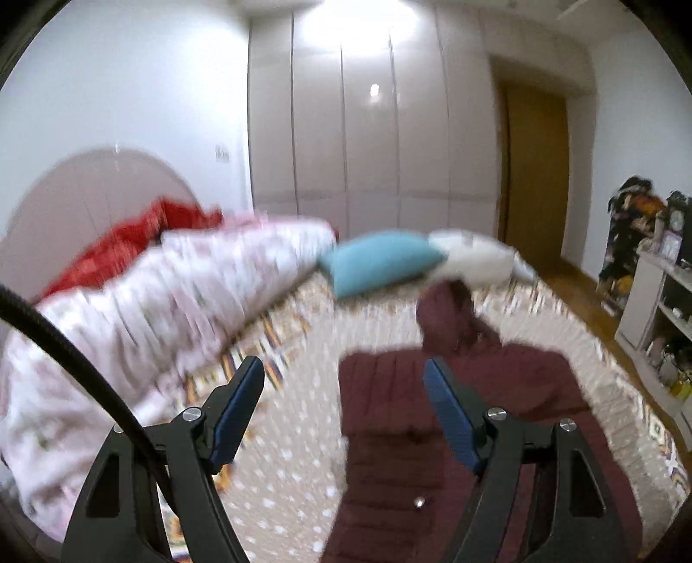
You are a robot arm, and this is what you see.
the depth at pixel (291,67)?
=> Depth: 162.7 cm.
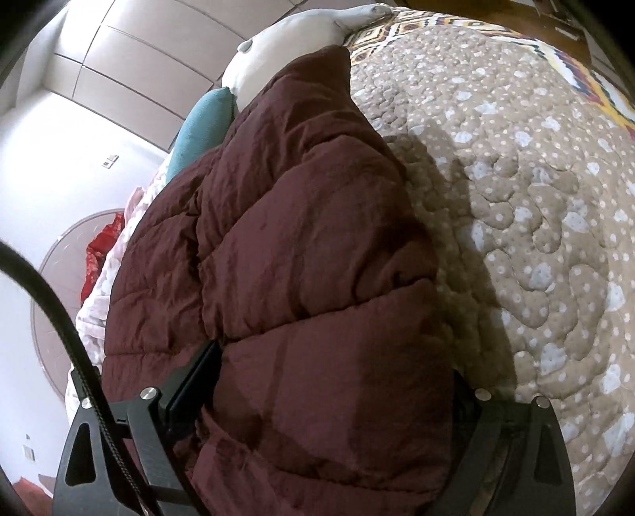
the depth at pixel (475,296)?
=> Depth: 9.5 cm.
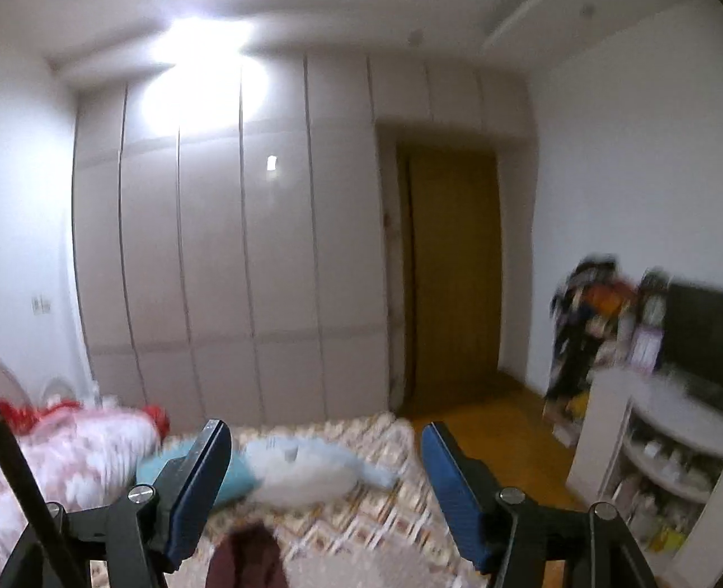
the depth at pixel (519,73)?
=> Depth: 214.7 cm.
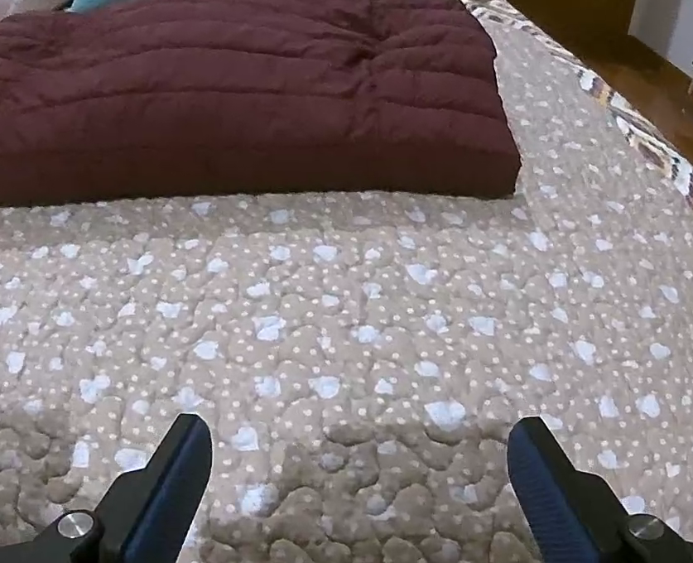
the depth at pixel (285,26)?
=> Depth: 40.8 cm.
